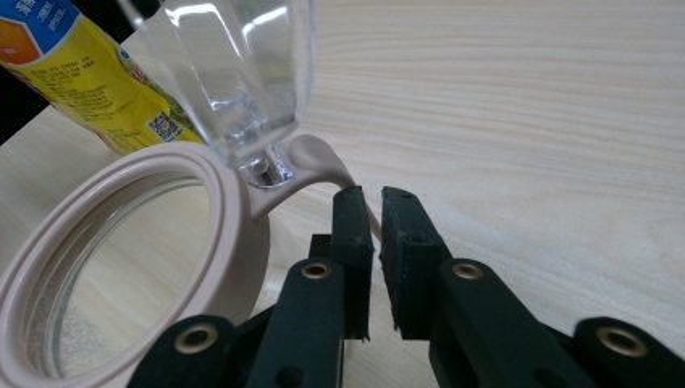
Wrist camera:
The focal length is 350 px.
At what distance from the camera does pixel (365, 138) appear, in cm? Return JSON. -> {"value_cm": 22.0}
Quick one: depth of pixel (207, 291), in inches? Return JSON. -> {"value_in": 3.0}
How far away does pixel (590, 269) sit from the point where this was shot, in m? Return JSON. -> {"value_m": 0.139}
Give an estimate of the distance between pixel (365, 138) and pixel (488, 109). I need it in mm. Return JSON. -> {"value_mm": 73}
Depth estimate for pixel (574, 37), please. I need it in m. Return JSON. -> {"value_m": 0.212}
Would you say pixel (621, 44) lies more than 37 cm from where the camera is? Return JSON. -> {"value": false}
